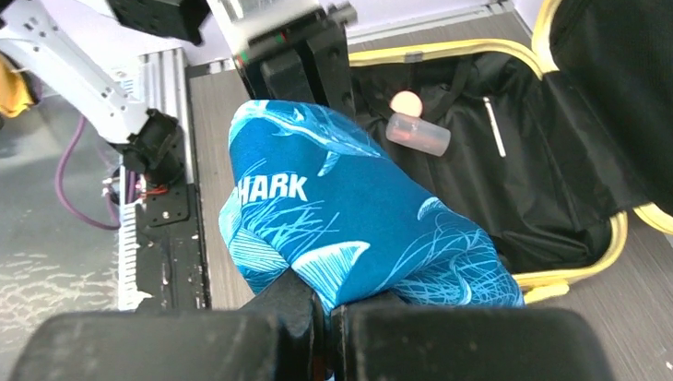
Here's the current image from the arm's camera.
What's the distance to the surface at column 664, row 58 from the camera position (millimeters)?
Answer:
471
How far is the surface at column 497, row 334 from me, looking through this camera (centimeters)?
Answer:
3.3
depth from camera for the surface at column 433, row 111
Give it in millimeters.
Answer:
719
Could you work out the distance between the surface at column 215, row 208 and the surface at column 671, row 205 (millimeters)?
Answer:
643
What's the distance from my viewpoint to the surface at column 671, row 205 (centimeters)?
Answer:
47.7
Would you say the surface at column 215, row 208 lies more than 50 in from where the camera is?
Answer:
nope
